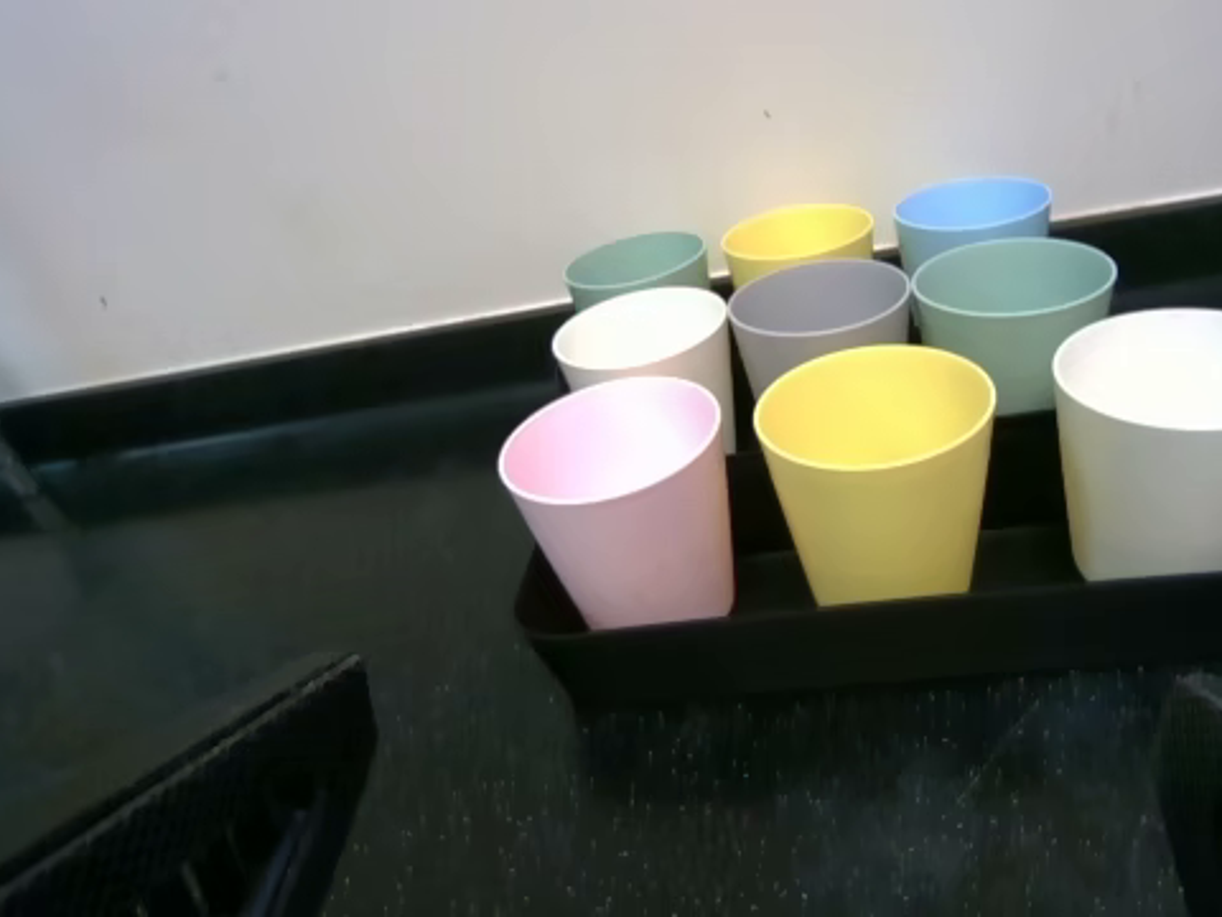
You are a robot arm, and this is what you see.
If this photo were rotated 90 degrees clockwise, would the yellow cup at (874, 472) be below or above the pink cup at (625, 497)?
Below.
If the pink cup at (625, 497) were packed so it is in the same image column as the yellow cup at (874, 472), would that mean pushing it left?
No.
